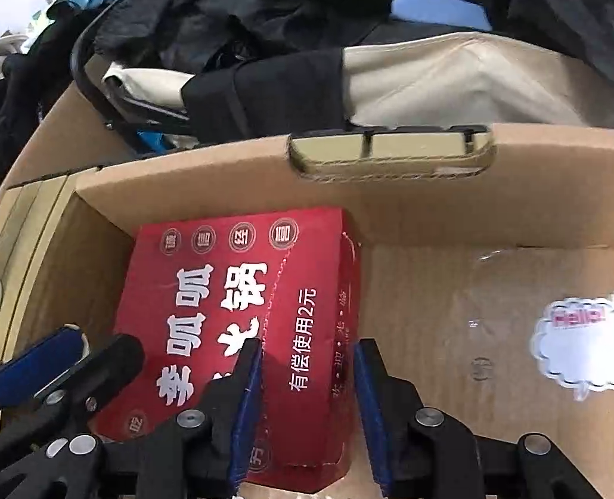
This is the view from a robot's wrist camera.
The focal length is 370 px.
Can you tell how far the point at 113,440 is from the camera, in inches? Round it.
Close to 5 inches.
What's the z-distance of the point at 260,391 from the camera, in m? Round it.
It's about 0.10 meters away.
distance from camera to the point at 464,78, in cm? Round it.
I'd estimate 20 centimeters.
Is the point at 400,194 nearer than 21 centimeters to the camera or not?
yes
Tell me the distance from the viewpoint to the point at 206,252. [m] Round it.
0.15 meters or so.
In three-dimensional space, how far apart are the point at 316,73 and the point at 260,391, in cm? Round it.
approx 22 centimeters
